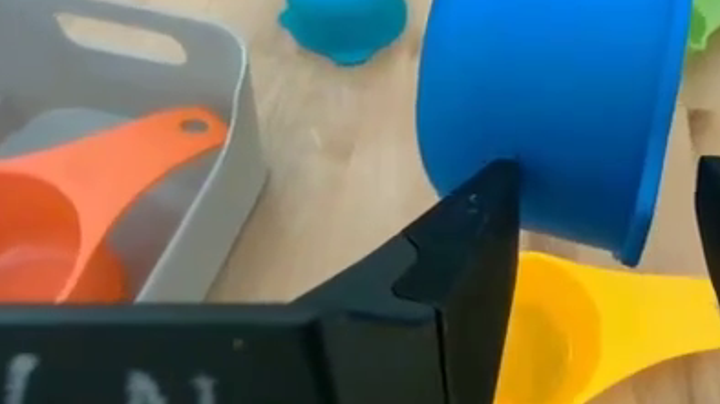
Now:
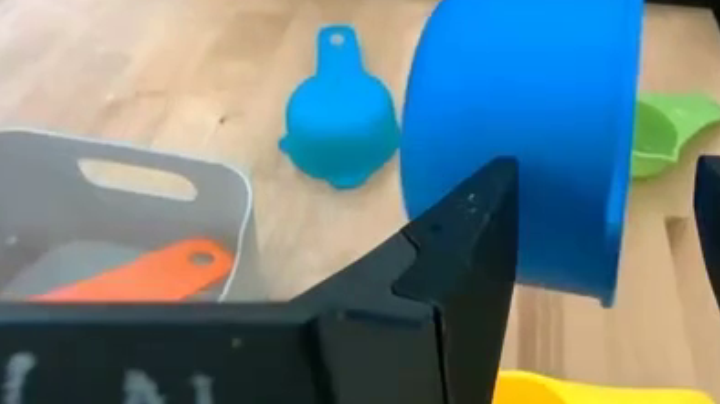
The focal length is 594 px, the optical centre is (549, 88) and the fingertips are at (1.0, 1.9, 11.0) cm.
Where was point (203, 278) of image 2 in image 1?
[196, 147]
